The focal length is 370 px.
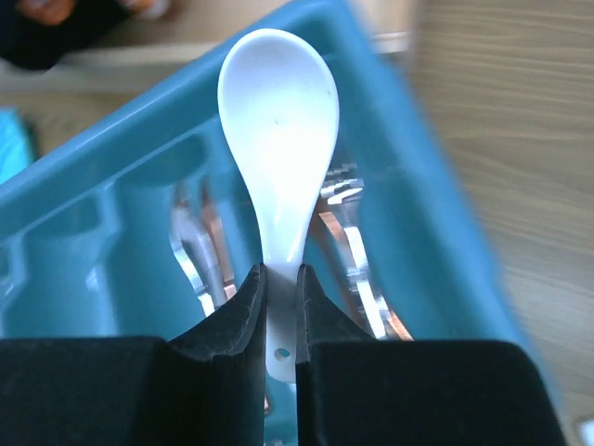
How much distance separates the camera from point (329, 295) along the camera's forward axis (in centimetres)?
29.3

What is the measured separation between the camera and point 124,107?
0.954 feet

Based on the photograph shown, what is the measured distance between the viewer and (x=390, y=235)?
260 mm

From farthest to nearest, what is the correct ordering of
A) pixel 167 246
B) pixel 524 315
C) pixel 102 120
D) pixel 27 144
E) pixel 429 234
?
pixel 27 144 > pixel 167 246 > pixel 102 120 > pixel 524 315 > pixel 429 234

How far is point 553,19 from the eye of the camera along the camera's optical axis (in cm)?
28.0

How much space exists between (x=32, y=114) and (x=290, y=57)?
1.619 ft

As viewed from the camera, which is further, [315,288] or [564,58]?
[564,58]

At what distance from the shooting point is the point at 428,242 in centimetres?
20.9

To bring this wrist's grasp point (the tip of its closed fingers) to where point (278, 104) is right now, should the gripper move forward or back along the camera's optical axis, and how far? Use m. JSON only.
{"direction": "back", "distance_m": 0.022}

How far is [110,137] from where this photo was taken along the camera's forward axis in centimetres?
29.5

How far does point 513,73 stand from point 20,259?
1.560 feet

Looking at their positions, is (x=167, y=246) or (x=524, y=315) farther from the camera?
(x=167, y=246)

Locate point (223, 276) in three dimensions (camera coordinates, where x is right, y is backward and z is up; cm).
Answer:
(-6.8, -32.4, -4.6)

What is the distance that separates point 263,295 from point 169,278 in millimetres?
247

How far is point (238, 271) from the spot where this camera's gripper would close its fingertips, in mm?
107

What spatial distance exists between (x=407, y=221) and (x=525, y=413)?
0.210 meters

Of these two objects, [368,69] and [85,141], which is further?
[85,141]

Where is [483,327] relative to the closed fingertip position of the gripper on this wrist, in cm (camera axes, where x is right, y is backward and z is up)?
(9.9, -3.3, -3.2)

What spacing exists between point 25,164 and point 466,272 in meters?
0.487

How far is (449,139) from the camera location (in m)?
0.289

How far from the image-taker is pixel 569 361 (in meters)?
0.240

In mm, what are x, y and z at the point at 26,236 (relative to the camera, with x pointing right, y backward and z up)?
(-276, -364, -12)

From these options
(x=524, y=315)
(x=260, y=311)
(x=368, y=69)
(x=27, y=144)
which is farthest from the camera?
(x=27, y=144)

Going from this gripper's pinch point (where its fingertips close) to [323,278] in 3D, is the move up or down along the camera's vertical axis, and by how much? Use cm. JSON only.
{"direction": "down", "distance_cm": 2.4}

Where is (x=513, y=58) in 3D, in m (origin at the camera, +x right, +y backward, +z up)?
(0.169, -0.284, 0.132)

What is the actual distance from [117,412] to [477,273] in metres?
0.187

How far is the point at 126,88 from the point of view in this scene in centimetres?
40.8
